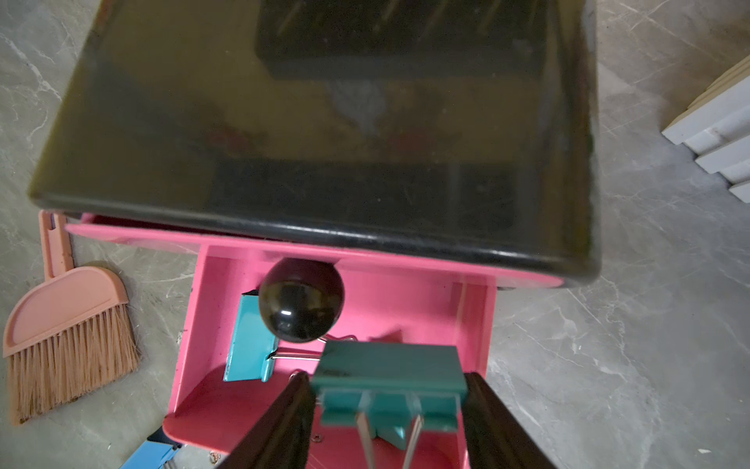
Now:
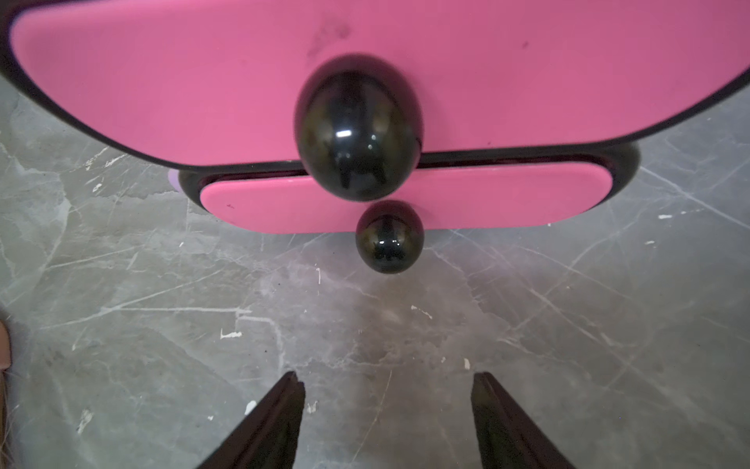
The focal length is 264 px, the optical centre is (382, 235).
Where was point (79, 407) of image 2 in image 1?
[177, 329]
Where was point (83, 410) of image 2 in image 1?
[179, 331]
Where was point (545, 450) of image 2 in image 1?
on the gripper
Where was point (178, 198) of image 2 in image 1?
hidden
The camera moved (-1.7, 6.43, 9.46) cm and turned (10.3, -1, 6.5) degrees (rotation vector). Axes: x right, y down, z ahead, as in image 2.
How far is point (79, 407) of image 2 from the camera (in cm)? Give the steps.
In image 1: (177, 329)
Lens distortion: small, but non-square pixels can throw off triangulation
Depth by eye ≈ 14.4 cm
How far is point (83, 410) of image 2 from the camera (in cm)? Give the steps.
In image 1: (179, 331)
Lens distortion: small, but non-square pixels can throw off triangulation
Depth by eye ≈ 14.3 cm
